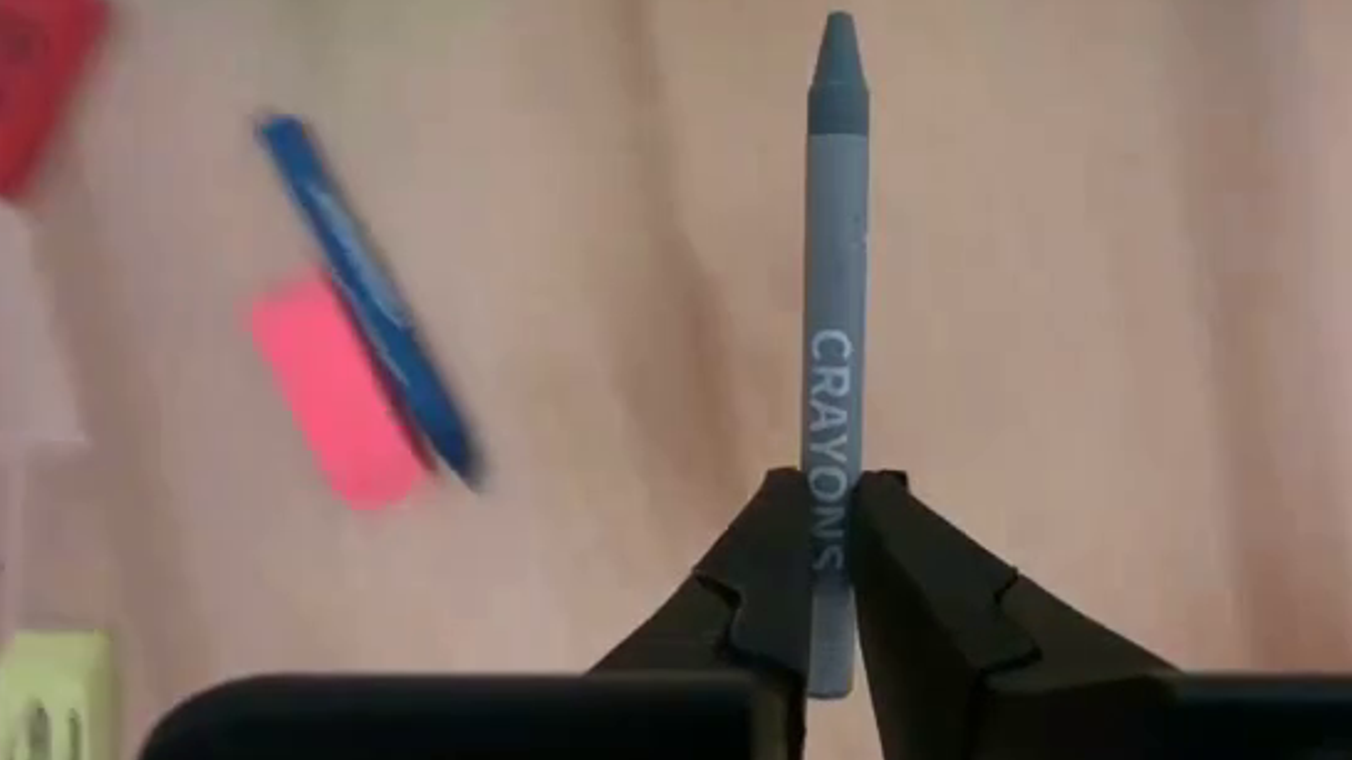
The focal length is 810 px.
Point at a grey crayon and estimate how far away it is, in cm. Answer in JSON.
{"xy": [828, 285], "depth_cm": 10.5}
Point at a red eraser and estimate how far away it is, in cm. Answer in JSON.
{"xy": [26, 38], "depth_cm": 16.2}
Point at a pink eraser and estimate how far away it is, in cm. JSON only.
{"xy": [335, 422], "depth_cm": 17.4}
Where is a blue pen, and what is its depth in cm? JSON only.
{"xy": [370, 293], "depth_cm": 17.1}
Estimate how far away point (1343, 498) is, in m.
0.186
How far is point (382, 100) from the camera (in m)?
0.171
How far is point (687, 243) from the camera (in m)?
0.176
